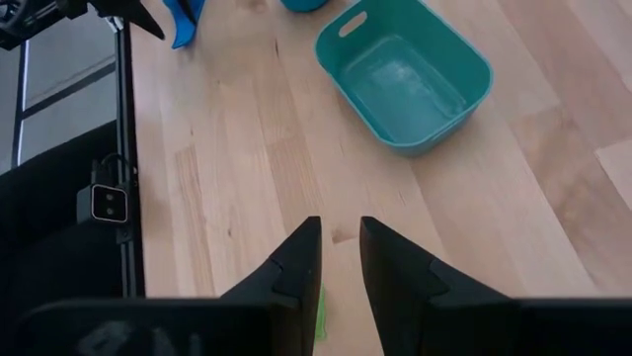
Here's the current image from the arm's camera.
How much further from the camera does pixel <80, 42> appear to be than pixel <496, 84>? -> Pixel <80, 42> is farther by 1.62 m.
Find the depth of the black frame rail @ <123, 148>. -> Its depth is about 0.44 m.
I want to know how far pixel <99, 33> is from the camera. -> 1.87 m.
